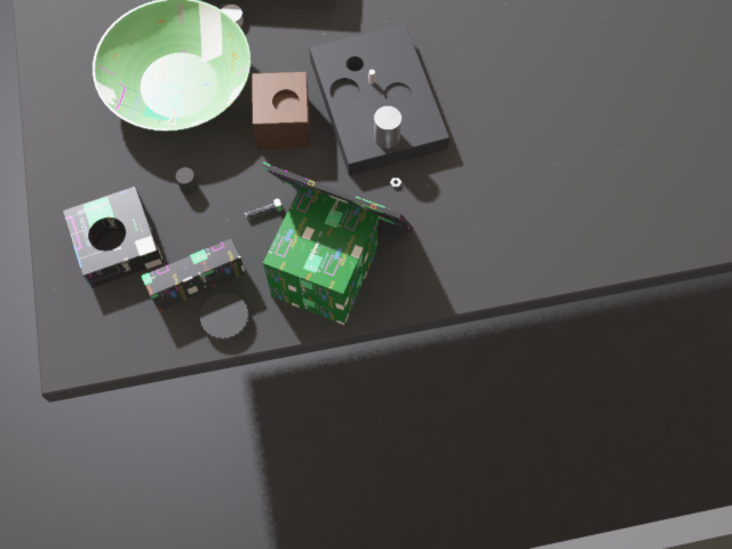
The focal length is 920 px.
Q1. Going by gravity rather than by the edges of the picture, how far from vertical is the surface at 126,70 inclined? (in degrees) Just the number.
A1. 47

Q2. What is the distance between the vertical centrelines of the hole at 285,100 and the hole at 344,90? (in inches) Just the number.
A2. 2.7

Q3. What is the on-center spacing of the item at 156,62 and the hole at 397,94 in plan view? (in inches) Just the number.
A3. 9.7

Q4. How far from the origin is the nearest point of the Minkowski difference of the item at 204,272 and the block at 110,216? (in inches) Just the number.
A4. 1.0

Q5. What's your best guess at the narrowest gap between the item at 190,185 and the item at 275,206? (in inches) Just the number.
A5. 2.4

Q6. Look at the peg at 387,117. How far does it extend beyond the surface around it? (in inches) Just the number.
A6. 1.5

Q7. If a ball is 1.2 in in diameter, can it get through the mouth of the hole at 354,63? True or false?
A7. False.

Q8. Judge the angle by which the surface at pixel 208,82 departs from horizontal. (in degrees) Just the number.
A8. 0

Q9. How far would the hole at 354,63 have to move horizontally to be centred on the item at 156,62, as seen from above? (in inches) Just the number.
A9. 7.8

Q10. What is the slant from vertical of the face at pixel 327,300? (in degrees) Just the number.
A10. 0

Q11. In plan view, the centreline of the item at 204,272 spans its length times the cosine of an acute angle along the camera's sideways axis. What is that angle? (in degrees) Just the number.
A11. 26

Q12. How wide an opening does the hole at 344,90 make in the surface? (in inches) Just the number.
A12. 1.3

